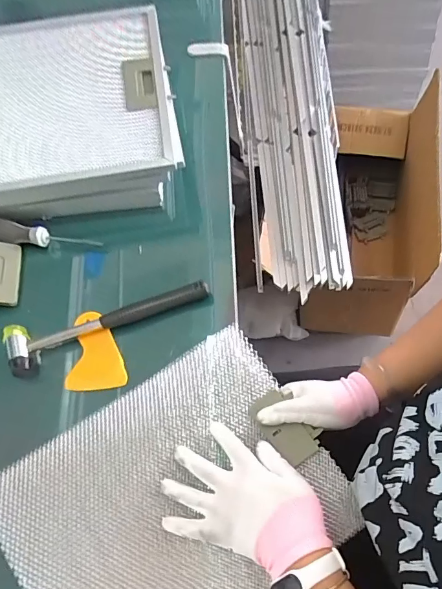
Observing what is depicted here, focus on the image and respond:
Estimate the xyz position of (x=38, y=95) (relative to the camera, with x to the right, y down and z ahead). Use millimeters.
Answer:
(-220, -233, 663)

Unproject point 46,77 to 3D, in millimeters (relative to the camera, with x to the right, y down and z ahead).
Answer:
(-209, -256, 670)

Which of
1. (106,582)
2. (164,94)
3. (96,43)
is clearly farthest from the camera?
(96,43)

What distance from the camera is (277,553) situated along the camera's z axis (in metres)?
0.312

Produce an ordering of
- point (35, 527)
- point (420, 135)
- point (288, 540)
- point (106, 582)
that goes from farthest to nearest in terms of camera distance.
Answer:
1. point (420, 135)
2. point (35, 527)
3. point (106, 582)
4. point (288, 540)

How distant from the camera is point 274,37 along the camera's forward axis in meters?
1.043

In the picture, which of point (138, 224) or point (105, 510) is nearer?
point (105, 510)

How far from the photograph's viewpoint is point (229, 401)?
17.72 inches

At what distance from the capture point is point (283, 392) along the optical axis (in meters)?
0.443

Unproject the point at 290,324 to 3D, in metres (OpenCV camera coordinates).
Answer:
(0.224, 0.108, 1.245)

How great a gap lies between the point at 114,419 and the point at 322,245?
461 millimetres

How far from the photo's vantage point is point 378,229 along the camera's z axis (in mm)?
1186

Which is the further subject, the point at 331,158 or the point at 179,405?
the point at 331,158

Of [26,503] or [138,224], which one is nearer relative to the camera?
[26,503]

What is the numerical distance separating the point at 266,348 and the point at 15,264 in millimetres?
793

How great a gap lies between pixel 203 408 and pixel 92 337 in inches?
6.48

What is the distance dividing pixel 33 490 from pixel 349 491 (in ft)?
1.107

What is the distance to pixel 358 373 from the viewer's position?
0.435 m

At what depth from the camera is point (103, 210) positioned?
0.626 meters

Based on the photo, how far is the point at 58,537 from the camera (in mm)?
398

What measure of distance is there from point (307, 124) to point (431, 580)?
2.738 feet

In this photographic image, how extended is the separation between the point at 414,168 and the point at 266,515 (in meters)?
1.116

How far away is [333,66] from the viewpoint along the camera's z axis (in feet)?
4.962
